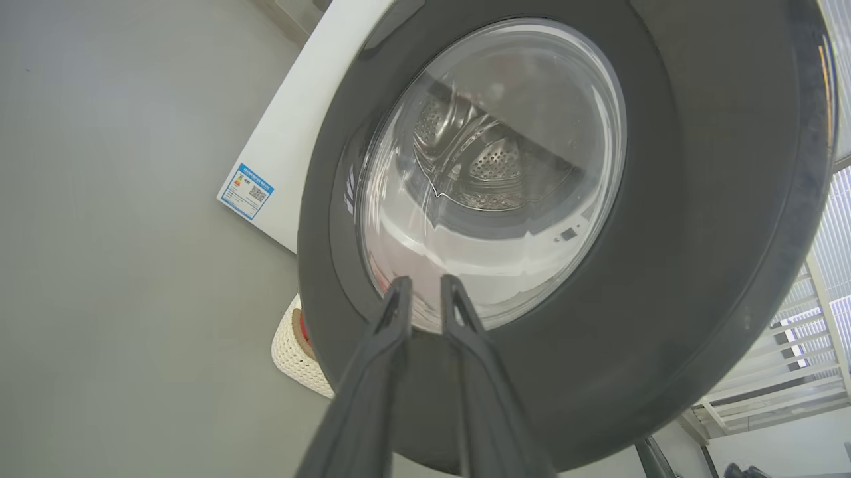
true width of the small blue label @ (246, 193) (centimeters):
7.1
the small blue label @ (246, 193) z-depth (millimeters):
590
